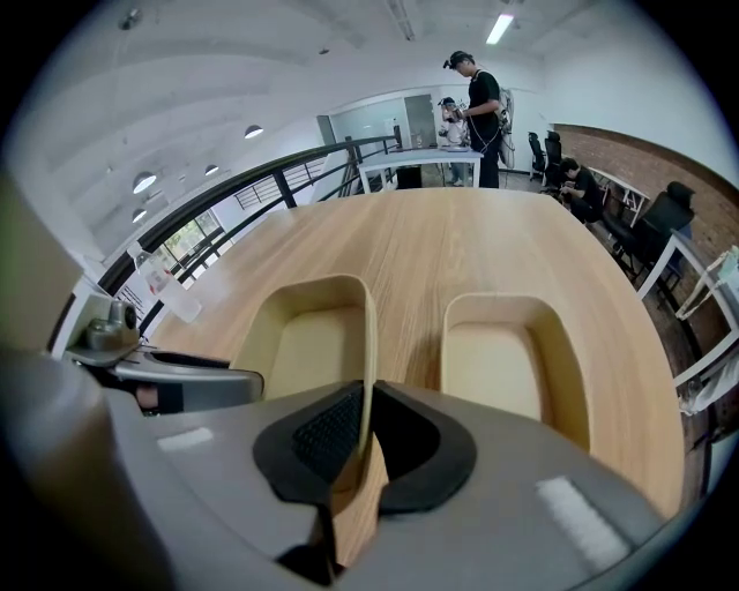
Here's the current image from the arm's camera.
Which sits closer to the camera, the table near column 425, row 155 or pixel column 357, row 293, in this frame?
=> pixel column 357, row 293
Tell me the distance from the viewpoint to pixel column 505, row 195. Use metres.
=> 0.390 metres
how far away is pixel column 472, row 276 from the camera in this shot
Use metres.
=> 0.222 metres
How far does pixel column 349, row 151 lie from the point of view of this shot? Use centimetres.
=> 387.3 centimetres
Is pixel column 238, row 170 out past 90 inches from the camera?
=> yep
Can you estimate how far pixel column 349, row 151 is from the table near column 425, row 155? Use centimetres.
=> 368.1 centimetres
